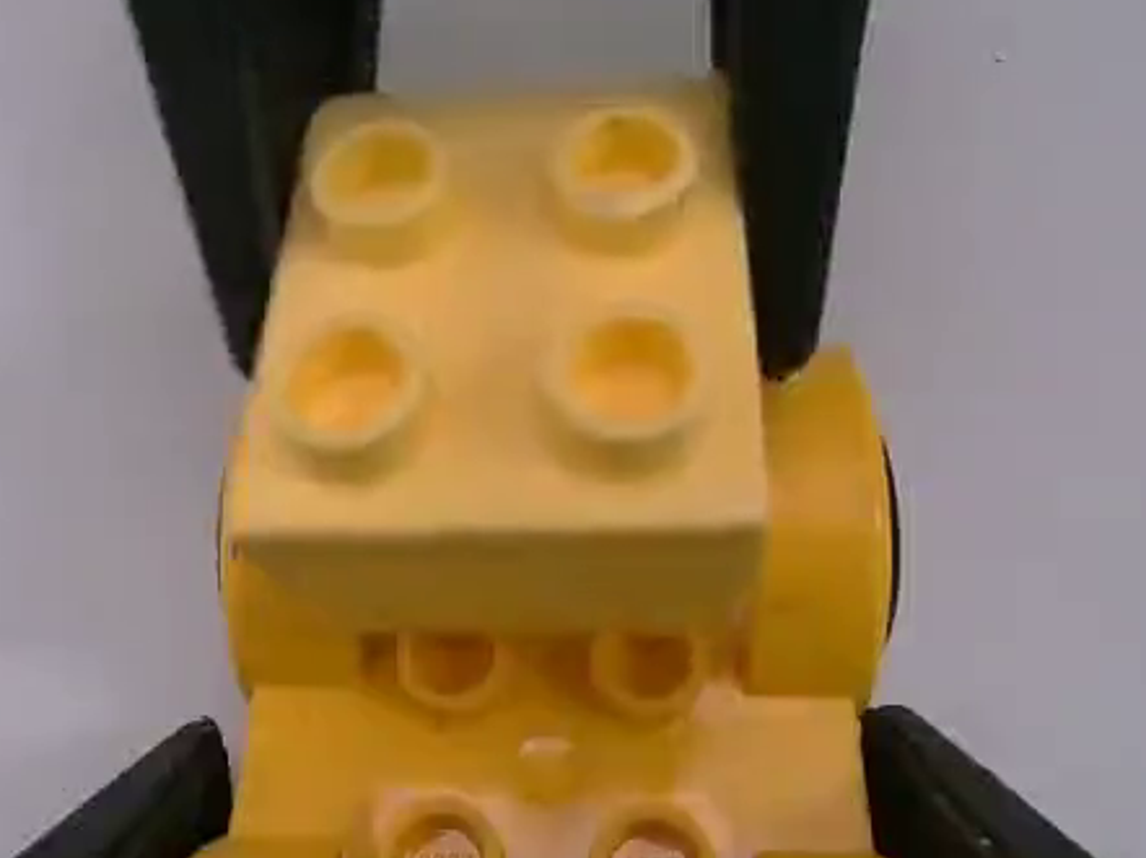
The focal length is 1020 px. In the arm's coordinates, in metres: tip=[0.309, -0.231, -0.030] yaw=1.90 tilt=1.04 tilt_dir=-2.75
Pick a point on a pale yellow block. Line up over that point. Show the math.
Pale yellow block: at (506, 356)
Where the gripper would land: (546, 771)
Error right in the image ≈ 0.002 m
Error up in the image ≈ 0.015 m
Image right, in the arm's axes = (cos(yaw), sin(yaw)) = (cos(1.90), sin(1.90)) = (-0.323, 0.946)
Image up, in the arm's axes = (-sin(yaw), cos(yaw)) = (-0.946, -0.323)
Move = error right · image right + error up · image up = 0.002 · (-0.323, 0.946) + 0.015 · (-0.946, -0.323) = (-0.015, -0.003) m
Target = tip + move = (0.309, -0.231) + (-0.015, -0.003) = (0.294, -0.234) m
Distance to move = √((-0.015)² + (-0.003)²) = 0.015 m
Lined up to begin with (within 0.02 m)? 0.015 < 0.02, so yes
